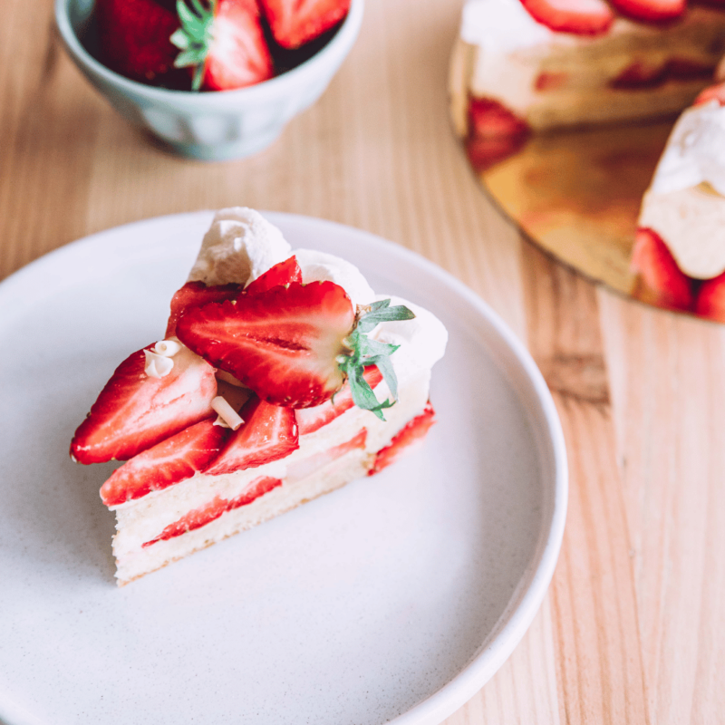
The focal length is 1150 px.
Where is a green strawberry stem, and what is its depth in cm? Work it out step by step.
Position in the image: (372, 356)
Endpoints: (365, 410), (381, 300)
Size in the image = √((381 - 365)² + (410 - 300)²) = 111 px
Actual size ≈ 2.8 cm
Depth = focal length · actual size / size in the image = 1150 · 2.8 / 111 = 29.0 cm
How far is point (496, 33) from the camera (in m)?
0.419
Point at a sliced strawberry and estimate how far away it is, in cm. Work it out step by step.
Position in the image: (276, 341)
Endpoints: (177, 333), (343, 344)
Size in the image = √((343 - 177)² + (344 - 333)²) = 166 px
Actual size ≈ 4.3 cm
Depth = focal length · actual size / size in the image = 1150 · 4.3 / 166 = 29.8 cm
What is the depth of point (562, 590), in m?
0.323
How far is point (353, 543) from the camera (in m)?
0.319
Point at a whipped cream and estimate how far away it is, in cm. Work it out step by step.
Position in the image: (268, 247)
Endpoints: (208, 231), (445, 348)
Size in the image = √((445 - 208)² + (348 - 231)²) = 264 px
Actual size ≈ 7.3 cm
Depth = focal length · actual size / size in the image = 1150 · 7.3 / 264 = 31.8 cm
